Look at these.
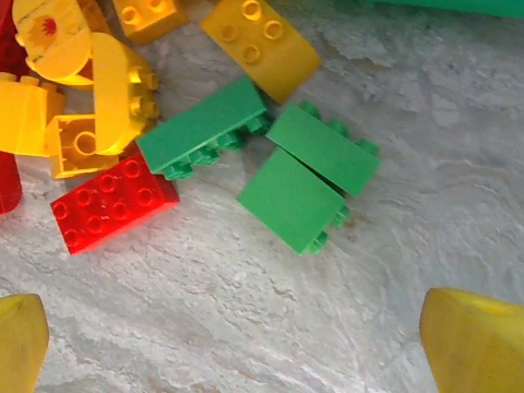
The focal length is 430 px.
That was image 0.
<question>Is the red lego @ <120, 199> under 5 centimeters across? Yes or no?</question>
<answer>yes</answer>
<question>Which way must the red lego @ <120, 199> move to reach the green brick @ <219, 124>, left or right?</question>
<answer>right</answer>
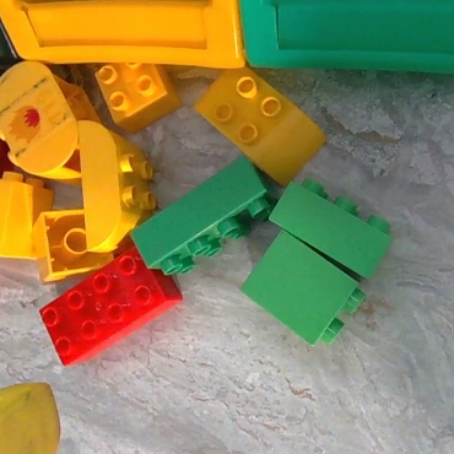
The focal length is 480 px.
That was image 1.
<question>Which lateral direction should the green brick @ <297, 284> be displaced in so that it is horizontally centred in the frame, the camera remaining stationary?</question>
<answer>left</answer>
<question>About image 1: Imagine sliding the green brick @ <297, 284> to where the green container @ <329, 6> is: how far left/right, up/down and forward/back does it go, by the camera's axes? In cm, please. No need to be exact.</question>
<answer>right by 1 centimeter; up by 11 centimeters; back by 1 centimeter</answer>
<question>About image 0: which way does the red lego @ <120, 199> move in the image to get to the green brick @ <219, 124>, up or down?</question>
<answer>up</answer>
